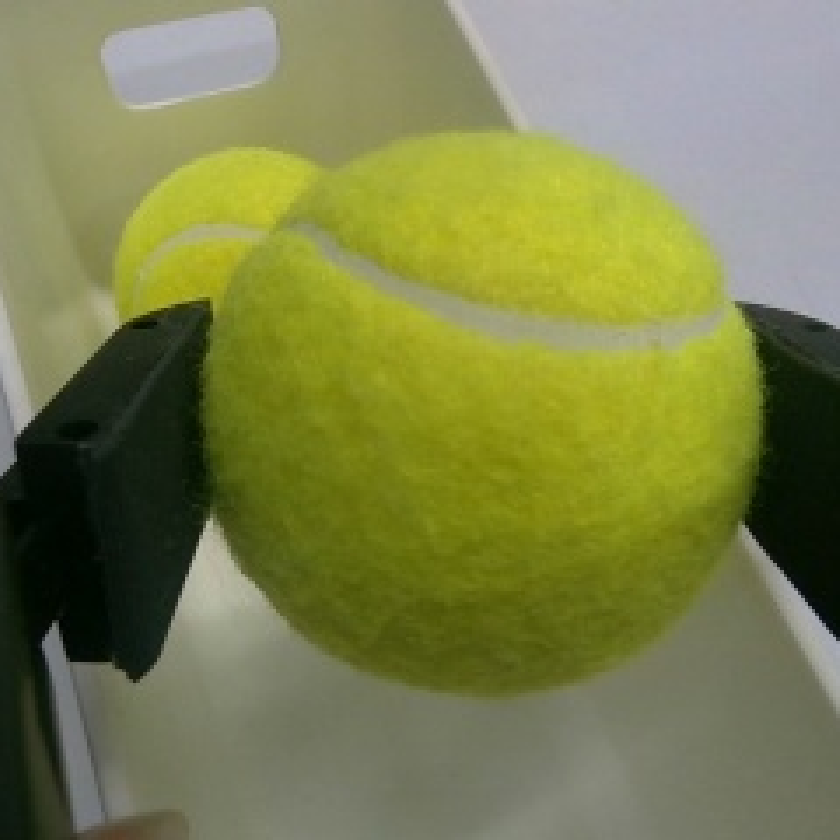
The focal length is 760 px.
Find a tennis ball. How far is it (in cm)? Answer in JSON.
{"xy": [484, 372], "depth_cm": 7.5}
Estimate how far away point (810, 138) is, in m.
0.28
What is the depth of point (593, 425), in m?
0.08
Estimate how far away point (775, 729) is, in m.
0.12
